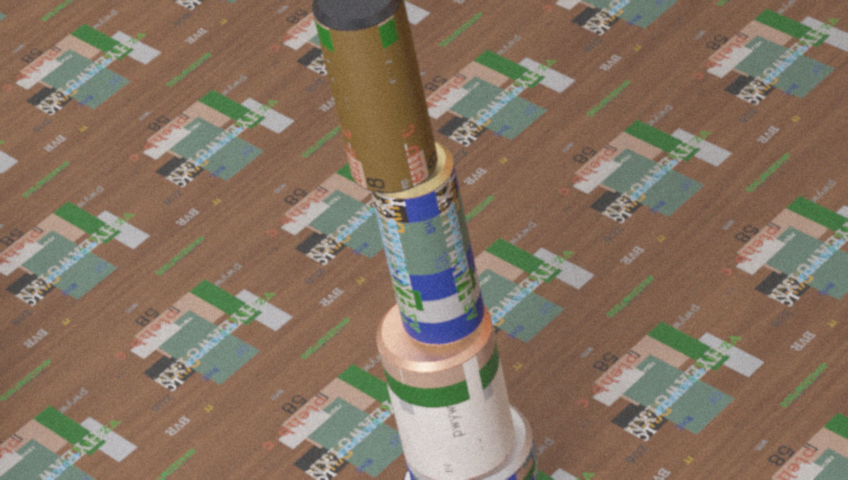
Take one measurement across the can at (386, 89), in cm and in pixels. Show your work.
Real span ≈ 5.2 cm
Edge pixels: (334, 101), (421, 82)
Apparent span = √((421 − 334)² + (101 − 82)²) = 89 px
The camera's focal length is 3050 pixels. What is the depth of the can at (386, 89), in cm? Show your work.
Distance from the camera = focal length × real span ÷ apparent span = 3050 × 5.2 ÷ 89 = 178.2 cm
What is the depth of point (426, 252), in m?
1.85
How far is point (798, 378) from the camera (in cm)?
209.0
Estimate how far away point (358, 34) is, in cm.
173.3
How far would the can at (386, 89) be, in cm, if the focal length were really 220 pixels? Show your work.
Distance from the camera = focal length × real span ÷ apparent span = 220 × 5.2 ÷ 89 = 12.9 cm
